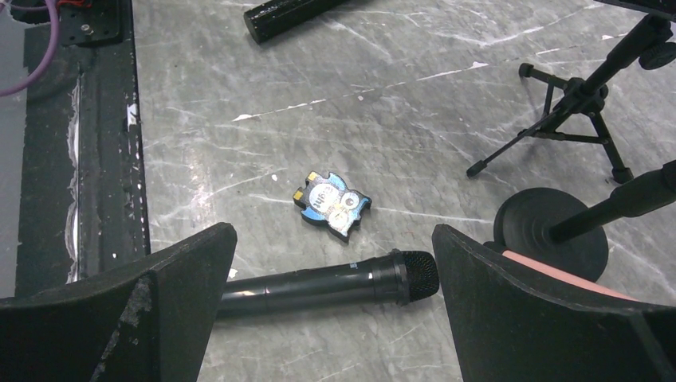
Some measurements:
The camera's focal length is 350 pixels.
Please say whether the round-base stand at <538, 207> lies to the right of the robot's hand. yes
Am I, at my fingertips, closer than 8 cm to the all-black microphone at <395, 278>? no
Compute the distance between the fingertips and the tripod stand at <644, 45>. 28.4 cm
By how much should the gripper move forward to bring its tips level with the round-base stand at <538, 207>? 13.2 cm
